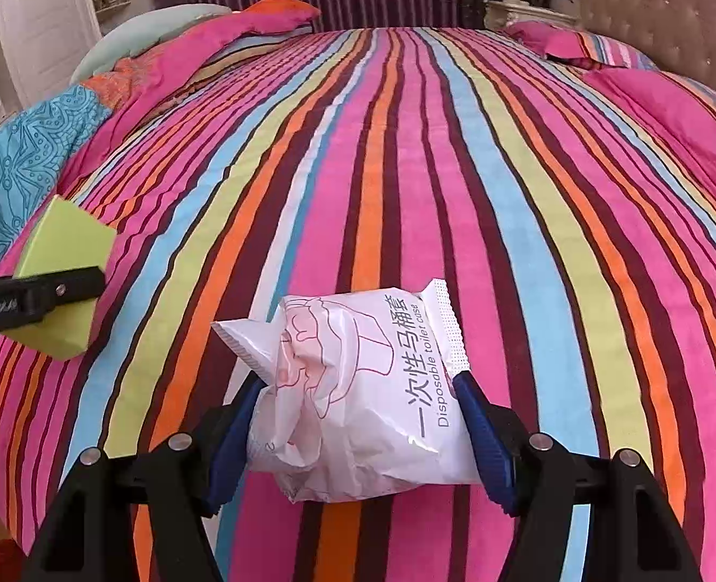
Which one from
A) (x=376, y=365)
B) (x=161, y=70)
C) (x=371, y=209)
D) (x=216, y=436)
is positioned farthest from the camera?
(x=161, y=70)

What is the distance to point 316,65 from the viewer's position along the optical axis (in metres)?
0.513

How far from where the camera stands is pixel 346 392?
0.290ft

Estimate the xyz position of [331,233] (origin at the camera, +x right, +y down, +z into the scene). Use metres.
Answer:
(-0.016, -0.036, 0.203)

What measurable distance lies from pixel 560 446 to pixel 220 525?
0.131 meters

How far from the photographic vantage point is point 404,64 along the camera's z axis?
46.8cm

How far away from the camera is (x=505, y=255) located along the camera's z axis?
17.7 centimetres

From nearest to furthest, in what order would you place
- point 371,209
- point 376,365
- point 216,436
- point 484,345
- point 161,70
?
1. point 216,436
2. point 376,365
3. point 484,345
4. point 371,209
5. point 161,70

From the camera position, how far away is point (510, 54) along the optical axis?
1.793 feet

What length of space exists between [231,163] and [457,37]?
0.816 m

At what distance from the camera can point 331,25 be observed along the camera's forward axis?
2.208 meters

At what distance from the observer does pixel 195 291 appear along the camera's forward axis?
0.613ft

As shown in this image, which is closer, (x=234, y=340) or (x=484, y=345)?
(x=234, y=340)

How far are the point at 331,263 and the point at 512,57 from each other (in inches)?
27.30

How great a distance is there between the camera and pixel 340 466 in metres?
0.085

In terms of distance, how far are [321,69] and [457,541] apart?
0.630m

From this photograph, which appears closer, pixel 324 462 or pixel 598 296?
pixel 324 462

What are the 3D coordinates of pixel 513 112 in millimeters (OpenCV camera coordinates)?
(177, -204, 307)

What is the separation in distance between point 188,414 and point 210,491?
92mm

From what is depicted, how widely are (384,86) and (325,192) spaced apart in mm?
260

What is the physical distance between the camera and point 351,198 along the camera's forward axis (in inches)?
8.82

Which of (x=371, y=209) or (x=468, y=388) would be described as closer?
(x=468, y=388)

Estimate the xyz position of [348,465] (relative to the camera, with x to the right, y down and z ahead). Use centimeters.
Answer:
(-0.3, 5.0, 8.5)
